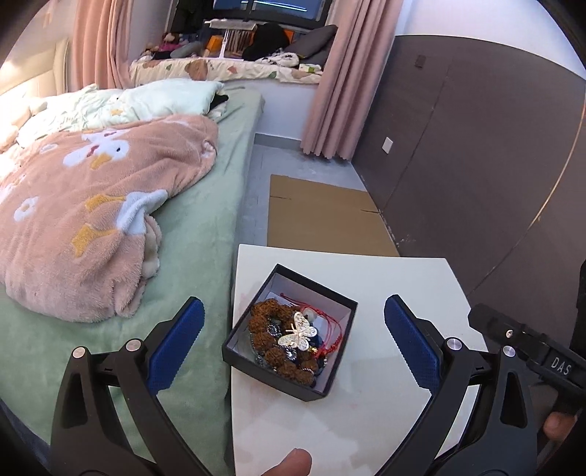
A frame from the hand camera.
the spot at (368, 247) distance from lens: 110.9 cm
direct distance the spot at (324, 131)–the spot at (144, 319): 160.1 cm
line length the spot at (434, 225) to the spot at (270, 89): 139.8 cm
the spot at (324, 131) depth estimate: 151.2 cm
farther of the spot at (270, 89) and the spot at (316, 272): the spot at (270, 89)
range to the spot at (283, 254): 35.1 cm
